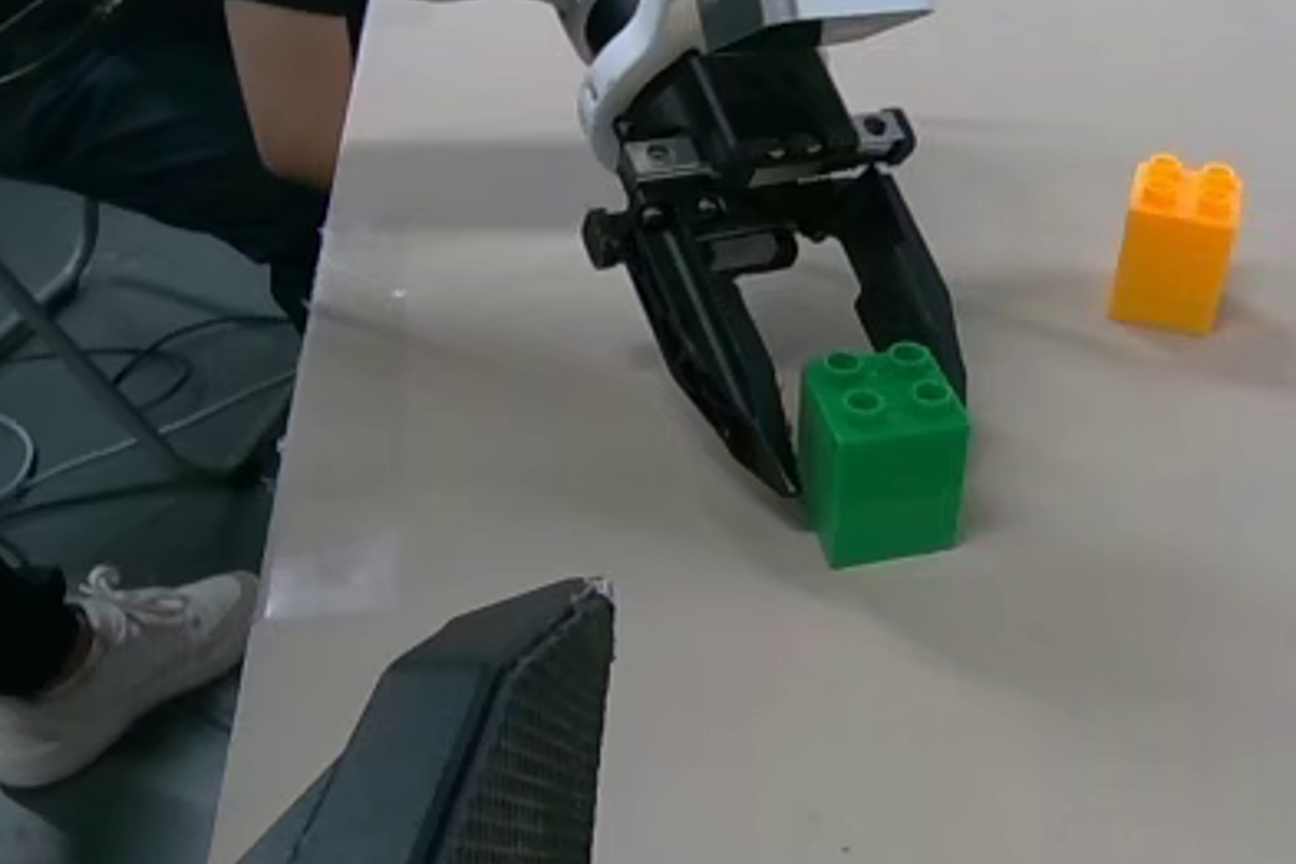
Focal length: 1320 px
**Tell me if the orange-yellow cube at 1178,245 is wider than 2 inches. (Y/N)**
N

